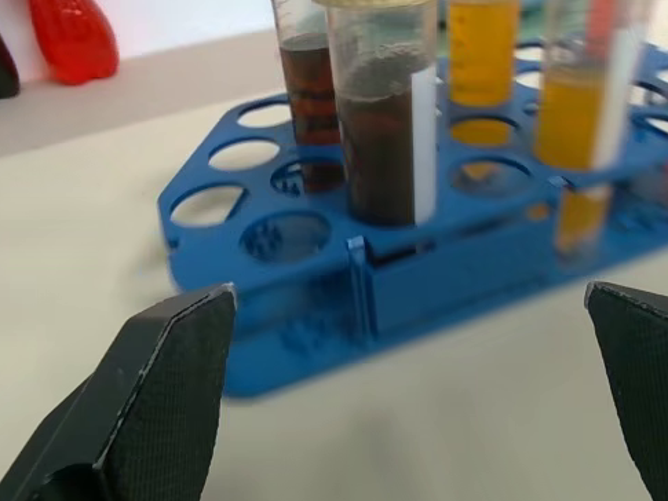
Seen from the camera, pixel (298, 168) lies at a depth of 21 cm.
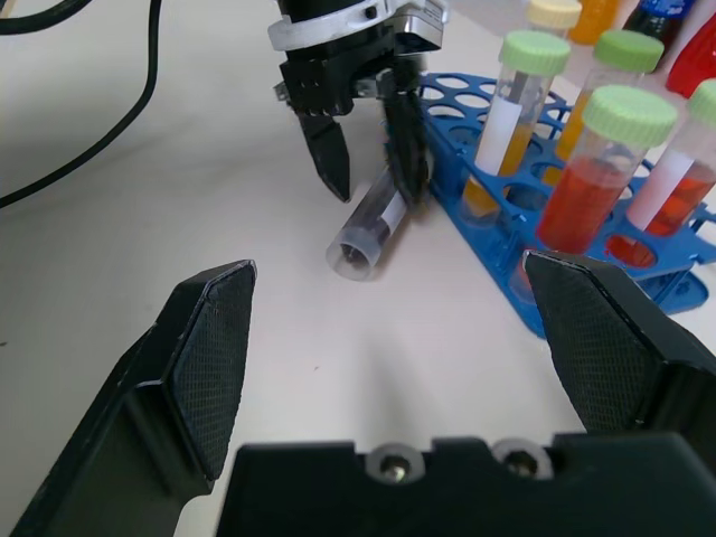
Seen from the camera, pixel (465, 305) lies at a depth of 25 cm.
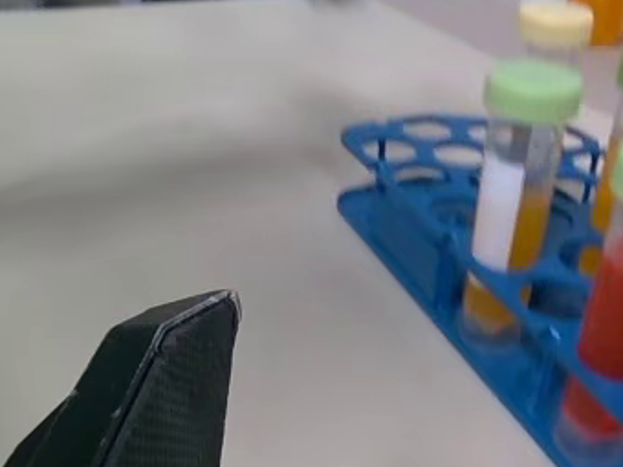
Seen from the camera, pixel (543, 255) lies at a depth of 28 cm.
